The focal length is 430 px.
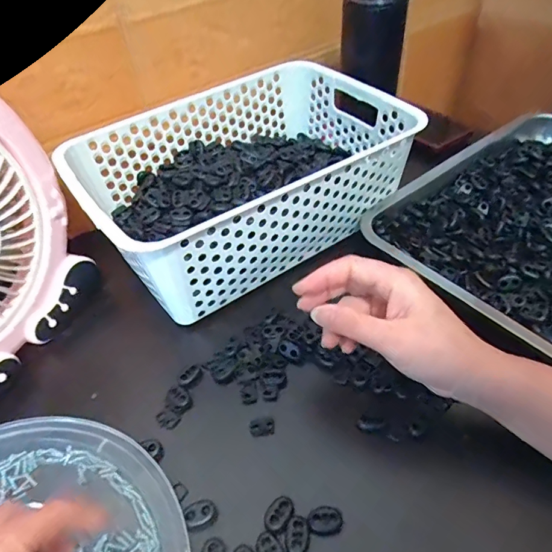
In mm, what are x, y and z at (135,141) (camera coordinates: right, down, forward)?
(-156, -149, 479)

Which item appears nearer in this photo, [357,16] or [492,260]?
[492,260]

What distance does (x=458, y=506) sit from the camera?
0.335 meters

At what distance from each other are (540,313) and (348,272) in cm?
18.9

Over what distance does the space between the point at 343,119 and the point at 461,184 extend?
15.9 centimetres

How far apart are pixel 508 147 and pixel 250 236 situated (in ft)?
1.243

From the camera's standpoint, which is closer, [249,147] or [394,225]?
[394,225]

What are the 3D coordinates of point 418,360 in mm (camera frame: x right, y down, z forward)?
(89, 52, 269)

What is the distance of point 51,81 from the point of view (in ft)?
1.505

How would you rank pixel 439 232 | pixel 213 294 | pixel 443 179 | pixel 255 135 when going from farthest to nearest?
pixel 255 135
pixel 443 179
pixel 439 232
pixel 213 294

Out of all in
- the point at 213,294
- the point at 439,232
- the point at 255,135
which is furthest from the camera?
the point at 255,135

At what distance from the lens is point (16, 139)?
36.2 cm

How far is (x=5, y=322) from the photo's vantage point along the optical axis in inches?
14.28

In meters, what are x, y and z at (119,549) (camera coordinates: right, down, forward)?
(-0.098, 0.171, 0.270)

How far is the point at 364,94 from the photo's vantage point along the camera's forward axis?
0.483 meters

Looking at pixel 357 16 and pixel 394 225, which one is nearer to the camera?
pixel 394 225

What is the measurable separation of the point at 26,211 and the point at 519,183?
0.508 metres

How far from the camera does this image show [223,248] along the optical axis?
1.157 feet

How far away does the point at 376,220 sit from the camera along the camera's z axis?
0.437m

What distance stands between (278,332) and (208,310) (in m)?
0.067

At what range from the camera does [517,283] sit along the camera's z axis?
396 millimetres

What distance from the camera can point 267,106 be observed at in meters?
0.554

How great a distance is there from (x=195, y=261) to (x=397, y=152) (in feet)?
0.729
